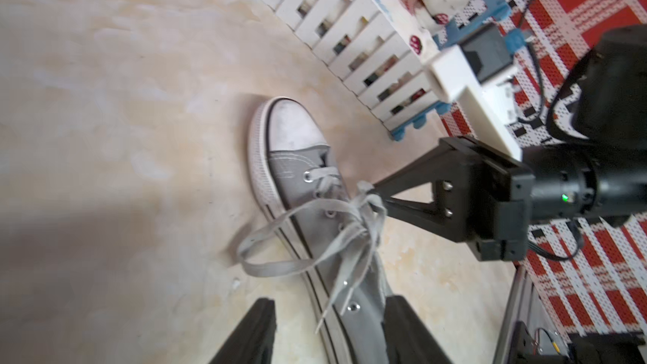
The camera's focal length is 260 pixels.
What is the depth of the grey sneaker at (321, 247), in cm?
18.3
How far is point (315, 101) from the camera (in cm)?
32.0
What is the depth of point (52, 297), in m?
0.118
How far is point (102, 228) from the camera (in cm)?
13.9
